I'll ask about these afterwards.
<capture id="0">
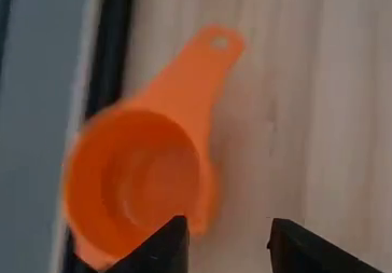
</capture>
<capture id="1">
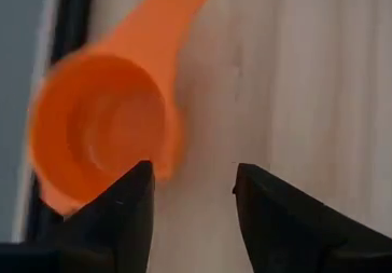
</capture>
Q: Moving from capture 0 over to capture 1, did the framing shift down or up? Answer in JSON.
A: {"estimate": "down"}
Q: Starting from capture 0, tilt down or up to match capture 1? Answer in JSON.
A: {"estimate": "down"}
